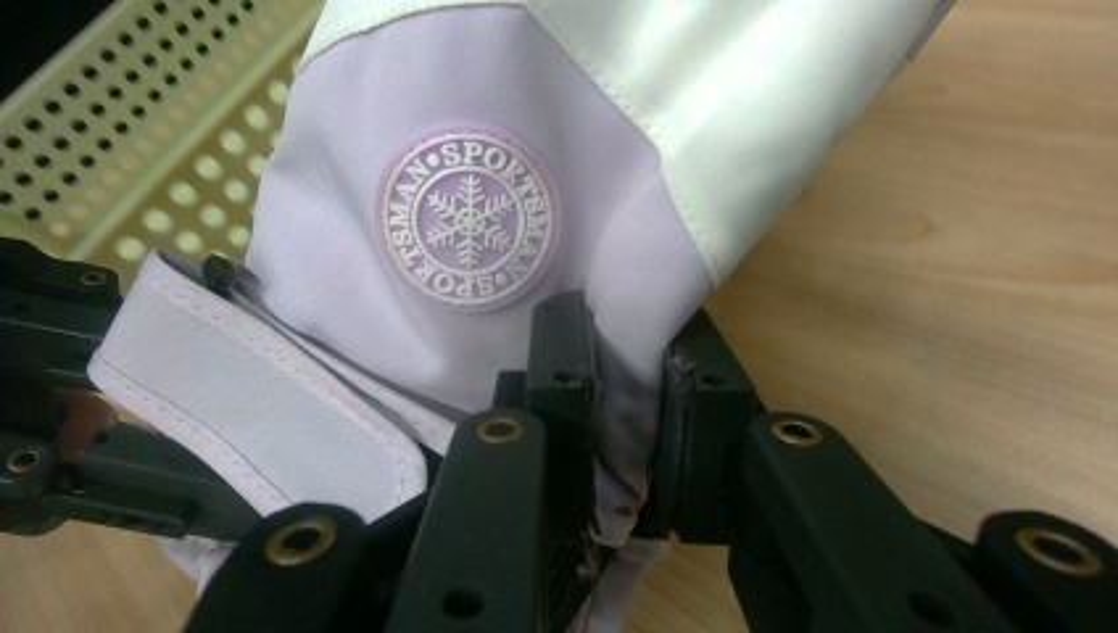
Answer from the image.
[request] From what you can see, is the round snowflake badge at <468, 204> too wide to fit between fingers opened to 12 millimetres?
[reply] yes
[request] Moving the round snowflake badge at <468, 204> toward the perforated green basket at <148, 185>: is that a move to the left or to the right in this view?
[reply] left
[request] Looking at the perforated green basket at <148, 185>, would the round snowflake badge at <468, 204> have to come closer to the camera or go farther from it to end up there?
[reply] farther
